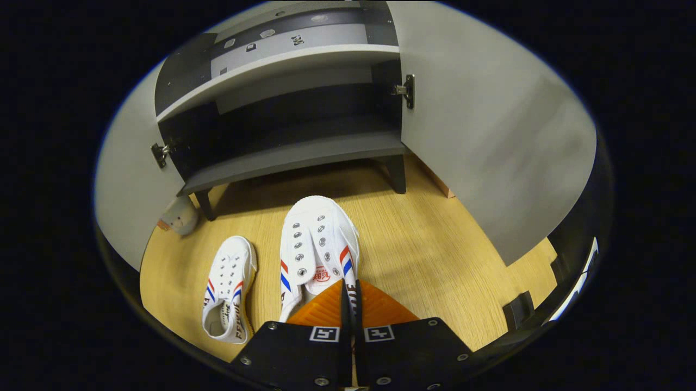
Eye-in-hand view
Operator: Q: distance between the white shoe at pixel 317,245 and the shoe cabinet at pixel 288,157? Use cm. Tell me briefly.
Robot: My estimate is 19.3 centimeters.
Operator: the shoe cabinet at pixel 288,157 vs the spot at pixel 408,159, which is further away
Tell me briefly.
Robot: That would be the spot at pixel 408,159.
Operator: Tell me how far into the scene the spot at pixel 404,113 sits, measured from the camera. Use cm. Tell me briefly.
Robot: It's about 23.2 centimeters away.
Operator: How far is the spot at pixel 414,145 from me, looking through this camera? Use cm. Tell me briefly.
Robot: The depth is 24.0 centimeters.
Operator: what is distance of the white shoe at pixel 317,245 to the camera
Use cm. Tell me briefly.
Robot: Looks like 16.3 centimeters.
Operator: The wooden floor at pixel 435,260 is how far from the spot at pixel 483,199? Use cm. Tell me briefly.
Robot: roughly 16.1 centimeters
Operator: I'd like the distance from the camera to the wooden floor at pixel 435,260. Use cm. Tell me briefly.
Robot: Maybe 24.2 centimeters.
